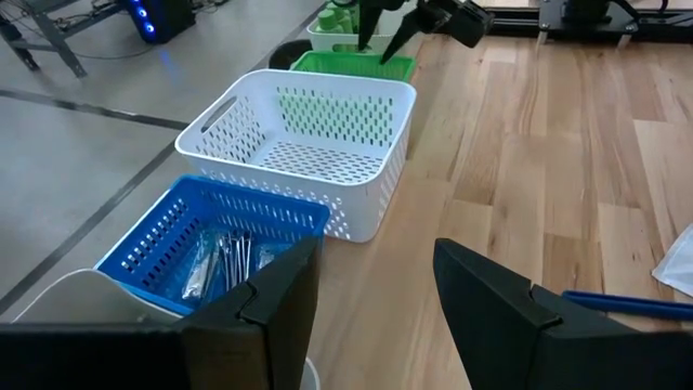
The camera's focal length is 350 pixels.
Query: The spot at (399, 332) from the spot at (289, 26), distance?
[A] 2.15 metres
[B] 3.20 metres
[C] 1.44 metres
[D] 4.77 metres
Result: [B]
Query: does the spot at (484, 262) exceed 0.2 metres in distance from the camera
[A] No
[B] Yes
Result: [A]
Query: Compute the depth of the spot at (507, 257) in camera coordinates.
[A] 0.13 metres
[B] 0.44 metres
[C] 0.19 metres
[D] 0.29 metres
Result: [D]
